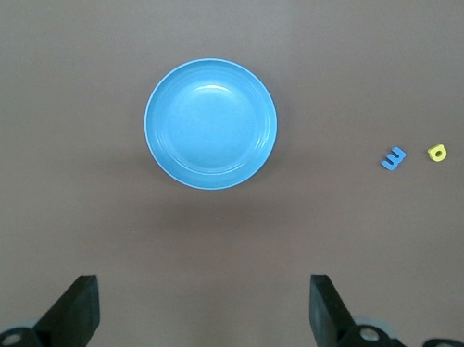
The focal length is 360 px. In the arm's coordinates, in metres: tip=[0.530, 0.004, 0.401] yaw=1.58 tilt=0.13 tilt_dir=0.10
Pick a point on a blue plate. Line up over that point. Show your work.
Blue plate: pixel (211, 124)
Where the gripper would land: (217, 130)
Error right in the image ≈ -0.010 m
Error up in the image ≈ 0.011 m
Image right, in the arm's axes = (cos(yaw), sin(yaw)) = (cos(1.58), sin(1.58)) = (-0.009, 1.000)
Image up, in the arm's axes = (-sin(yaw), cos(yaw)) = (-1.000, -0.009)
Move = error right × image right + error up × image up = -0.010 × (-0.009, 1.000) + 0.011 × (-1.000, -0.009) = (-0.011, -0.010) m
Goal = tip + move = (0.530, 0.004) + (-0.011, -0.010) = (0.519, -0.006) m
Length of the move = √((-0.011)² + (-0.010)²) = 0.015 m
Lined up before moving (within 0.02 m)? 0.015 < 0.02, so yes
